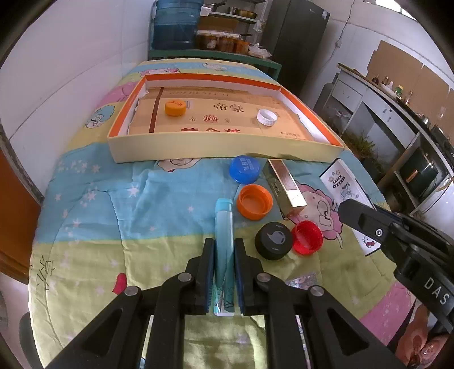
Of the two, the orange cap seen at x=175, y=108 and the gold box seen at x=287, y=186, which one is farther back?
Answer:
the orange cap
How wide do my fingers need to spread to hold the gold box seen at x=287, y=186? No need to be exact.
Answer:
24 millimeters
